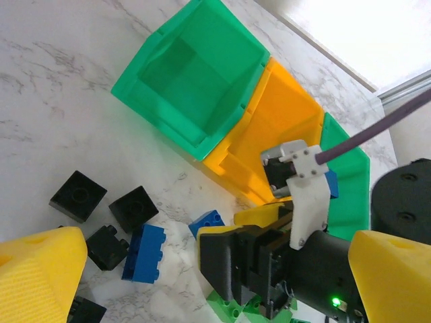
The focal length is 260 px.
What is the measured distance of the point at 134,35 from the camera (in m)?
0.338

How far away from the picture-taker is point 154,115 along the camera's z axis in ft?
0.906

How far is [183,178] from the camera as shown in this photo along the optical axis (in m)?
0.311

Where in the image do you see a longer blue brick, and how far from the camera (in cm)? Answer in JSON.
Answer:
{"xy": [143, 250], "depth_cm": 22.7}

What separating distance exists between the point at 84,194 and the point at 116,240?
0.048 m

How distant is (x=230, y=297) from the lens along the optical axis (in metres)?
0.212

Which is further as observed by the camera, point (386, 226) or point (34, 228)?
point (34, 228)

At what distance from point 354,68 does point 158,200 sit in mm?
715

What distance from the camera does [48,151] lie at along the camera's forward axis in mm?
238

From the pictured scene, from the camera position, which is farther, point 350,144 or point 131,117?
point 131,117

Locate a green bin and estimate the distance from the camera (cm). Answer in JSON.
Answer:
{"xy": [196, 74], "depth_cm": 37.5}

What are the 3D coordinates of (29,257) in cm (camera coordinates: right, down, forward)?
(-5.0, 2.6, 7.0)

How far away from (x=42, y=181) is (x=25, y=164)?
0.020 meters

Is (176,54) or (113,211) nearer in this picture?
(113,211)

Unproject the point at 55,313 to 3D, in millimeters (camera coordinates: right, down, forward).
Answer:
(-49, 47, 80)

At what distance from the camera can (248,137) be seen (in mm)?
394

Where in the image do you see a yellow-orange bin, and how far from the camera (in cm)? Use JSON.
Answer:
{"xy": [289, 114], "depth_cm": 41.4}

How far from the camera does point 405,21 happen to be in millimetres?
605

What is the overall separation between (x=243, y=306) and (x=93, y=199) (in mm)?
188

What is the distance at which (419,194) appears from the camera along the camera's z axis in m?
0.120
